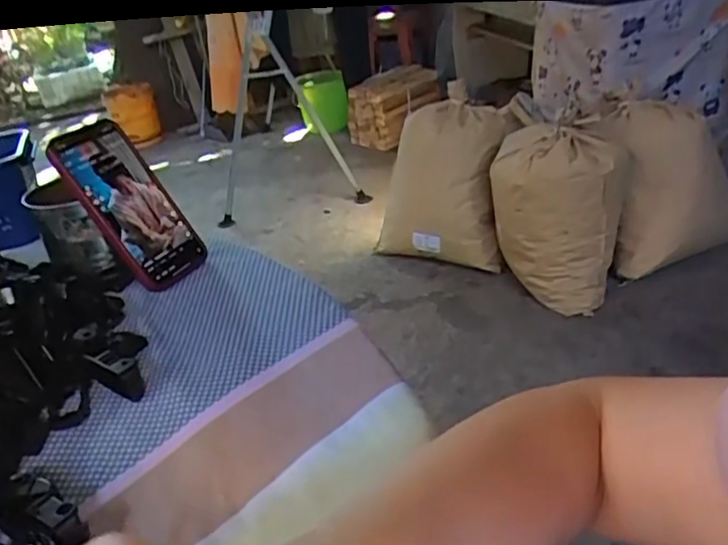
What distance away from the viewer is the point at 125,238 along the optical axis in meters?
0.570

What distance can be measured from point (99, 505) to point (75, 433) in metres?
0.077

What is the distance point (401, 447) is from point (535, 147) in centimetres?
159.8

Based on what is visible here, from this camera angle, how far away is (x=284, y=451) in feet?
1.279

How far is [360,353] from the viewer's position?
46.4 cm

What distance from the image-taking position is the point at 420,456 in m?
0.325

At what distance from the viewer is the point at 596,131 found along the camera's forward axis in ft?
5.854

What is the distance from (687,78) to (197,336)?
222.5cm

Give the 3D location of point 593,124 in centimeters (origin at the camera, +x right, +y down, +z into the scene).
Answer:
(65.0, -41.9, 177.1)

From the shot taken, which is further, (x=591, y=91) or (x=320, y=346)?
(x=591, y=91)

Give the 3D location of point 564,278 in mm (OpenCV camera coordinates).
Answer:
(591, 18, 1844)

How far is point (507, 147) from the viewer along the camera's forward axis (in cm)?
193.3

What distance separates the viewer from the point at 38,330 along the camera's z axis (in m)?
0.479

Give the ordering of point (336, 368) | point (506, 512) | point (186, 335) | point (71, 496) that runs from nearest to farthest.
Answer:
1. point (506, 512)
2. point (71, 496)
3. point (336, 368)
4. point (186, 335)

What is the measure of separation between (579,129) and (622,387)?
1550mm

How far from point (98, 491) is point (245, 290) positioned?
233 millimetres

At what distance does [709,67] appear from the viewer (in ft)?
7.194

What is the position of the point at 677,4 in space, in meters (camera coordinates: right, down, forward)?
(1.006, -0.861, 2.008)

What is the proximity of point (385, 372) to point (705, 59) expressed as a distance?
2.232 m

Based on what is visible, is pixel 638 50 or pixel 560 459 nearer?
pixel 560 459

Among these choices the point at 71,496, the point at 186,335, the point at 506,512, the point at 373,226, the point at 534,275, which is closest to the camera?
the point at 506,512

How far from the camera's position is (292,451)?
39.2 cm

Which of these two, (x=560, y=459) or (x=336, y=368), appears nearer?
(x=560, y=459)
